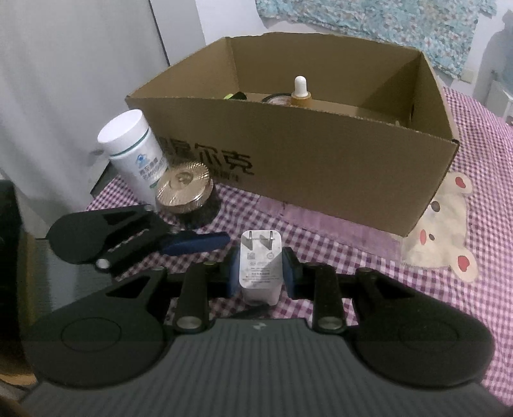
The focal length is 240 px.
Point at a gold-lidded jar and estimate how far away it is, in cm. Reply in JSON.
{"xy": [186, 189], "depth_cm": 21.3}
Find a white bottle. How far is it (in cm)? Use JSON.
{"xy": [129, 141], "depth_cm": 19.4}
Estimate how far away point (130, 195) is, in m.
0.277
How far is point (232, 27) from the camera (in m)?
0.986
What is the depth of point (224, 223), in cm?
23.2
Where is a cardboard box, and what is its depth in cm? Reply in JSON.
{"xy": [340, 158], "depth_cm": 15.6}
